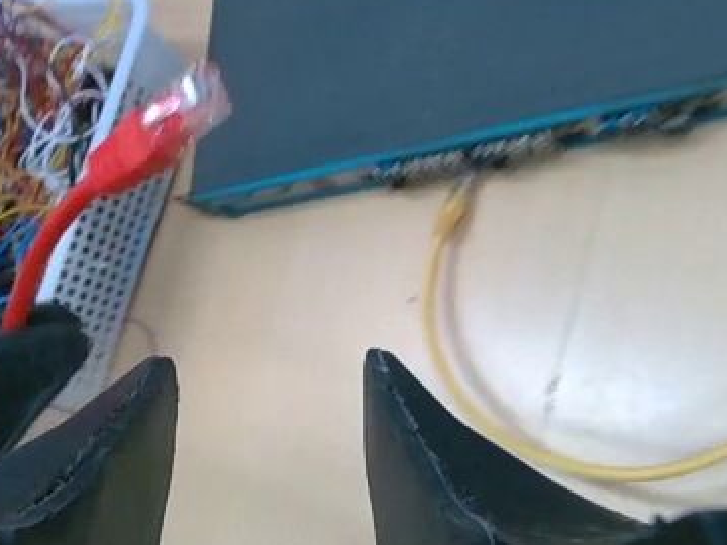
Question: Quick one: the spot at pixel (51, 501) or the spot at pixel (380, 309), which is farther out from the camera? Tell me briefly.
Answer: The spot at pixel (380, 309), I'd say.

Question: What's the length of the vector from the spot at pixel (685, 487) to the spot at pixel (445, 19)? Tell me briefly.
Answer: They're about 29.0 centimeters apart.

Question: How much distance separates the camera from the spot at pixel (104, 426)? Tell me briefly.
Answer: Close to 10.3 centimeters.

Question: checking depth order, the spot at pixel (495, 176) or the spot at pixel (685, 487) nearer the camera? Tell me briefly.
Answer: The nearer one is the spot at pixel (685, 487).

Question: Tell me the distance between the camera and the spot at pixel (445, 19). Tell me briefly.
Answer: Close to 48.4 centimeters.

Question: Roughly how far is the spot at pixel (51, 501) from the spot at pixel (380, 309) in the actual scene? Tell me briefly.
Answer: Best guess: 43.0 centimeters.

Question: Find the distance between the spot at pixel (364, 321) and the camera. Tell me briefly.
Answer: The camera is 51.0 centimeters from the spot at pixel (364, 321).

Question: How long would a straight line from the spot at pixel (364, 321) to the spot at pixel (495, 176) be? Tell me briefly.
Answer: Roughly 12.1 centimeters in a straight line.

